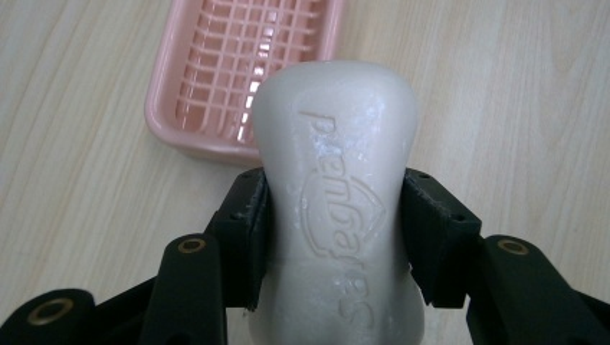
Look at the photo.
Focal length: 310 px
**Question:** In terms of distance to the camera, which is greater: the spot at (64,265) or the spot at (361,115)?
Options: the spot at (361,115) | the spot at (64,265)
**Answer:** the spot at (64,265)

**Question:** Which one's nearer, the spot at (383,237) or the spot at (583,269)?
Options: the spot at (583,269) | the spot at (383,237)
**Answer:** the spot at (383,237)

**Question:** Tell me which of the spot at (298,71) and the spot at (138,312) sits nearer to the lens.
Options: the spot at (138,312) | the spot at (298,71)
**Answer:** the spot at (138,312)

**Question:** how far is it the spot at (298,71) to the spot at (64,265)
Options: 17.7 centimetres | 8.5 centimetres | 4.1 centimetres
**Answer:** 17.7 centimetres

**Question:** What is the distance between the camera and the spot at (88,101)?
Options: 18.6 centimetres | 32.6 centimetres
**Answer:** 18.6 centimetres

